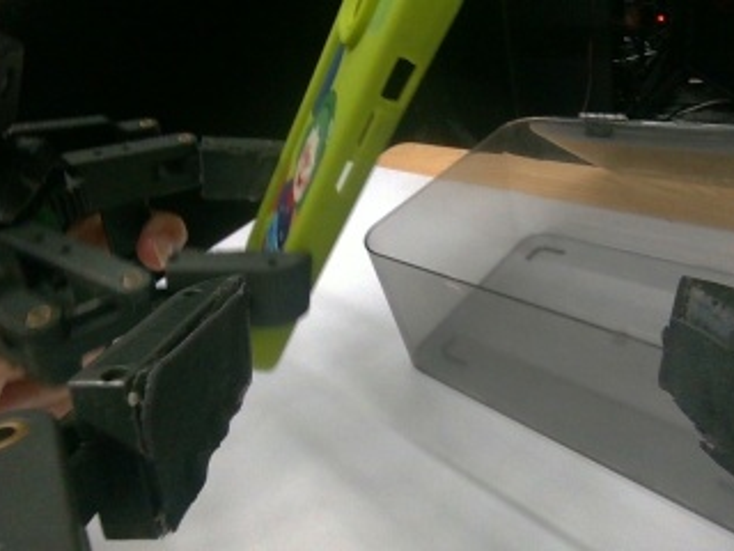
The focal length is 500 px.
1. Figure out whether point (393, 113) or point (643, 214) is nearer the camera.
Point (393, 113).
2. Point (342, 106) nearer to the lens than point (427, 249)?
Yes.
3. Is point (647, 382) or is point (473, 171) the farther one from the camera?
Point (473, 171).
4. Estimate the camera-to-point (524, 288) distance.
0.354 m.
